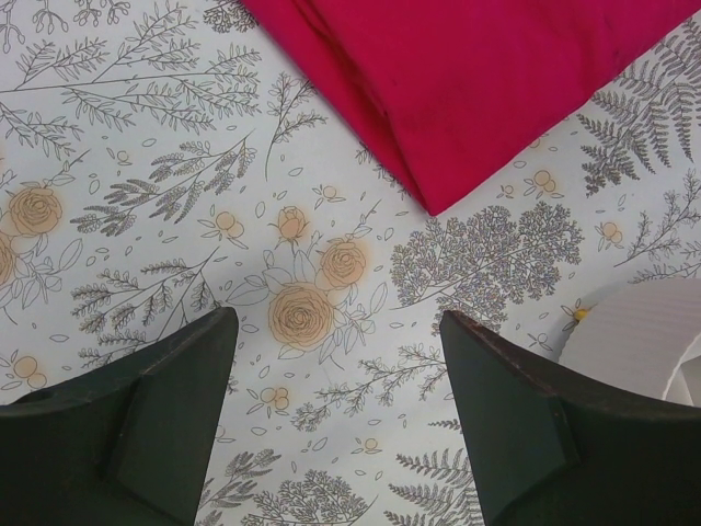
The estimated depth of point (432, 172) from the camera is 249 mm.
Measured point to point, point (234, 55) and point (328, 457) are 248 mm apart.
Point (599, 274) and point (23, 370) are 360 mm apart.
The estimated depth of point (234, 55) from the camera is 248 mm.
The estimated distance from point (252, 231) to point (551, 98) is 198 mm.
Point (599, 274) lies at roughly 286 mm from the camera.
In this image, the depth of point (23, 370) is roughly 240 mm.
